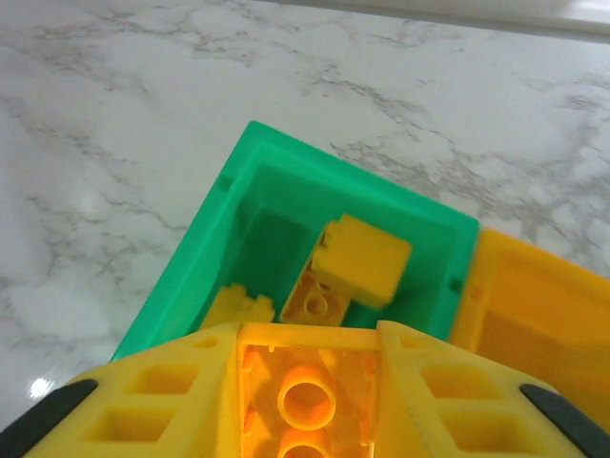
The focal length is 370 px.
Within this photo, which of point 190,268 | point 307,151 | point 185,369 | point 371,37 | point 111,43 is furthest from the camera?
point 371,37

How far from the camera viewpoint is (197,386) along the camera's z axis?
64 millimetres

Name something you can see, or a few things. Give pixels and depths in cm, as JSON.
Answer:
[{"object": "yellow lego", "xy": [306, 401], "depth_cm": 8.7}]

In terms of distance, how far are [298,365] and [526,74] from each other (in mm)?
335

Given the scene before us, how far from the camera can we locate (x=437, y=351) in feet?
0.250

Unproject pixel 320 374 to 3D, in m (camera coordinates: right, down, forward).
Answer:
(0.004, 0.033, 0.083)

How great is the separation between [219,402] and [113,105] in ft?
0.821

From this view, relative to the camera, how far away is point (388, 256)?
0.185 meters

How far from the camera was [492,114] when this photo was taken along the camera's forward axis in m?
0.293

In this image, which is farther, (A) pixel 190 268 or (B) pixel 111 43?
(B) pixel 111 43

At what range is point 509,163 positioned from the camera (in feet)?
0.921

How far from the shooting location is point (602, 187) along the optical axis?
0.284 metres

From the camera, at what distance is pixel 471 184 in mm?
271

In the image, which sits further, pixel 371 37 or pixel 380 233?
pixel 371 37

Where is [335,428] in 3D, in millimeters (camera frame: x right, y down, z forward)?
(7, 47, 86)

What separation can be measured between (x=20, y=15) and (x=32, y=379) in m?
0.256

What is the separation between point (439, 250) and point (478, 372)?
11.8 centimetres

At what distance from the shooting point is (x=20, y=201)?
0.231 m
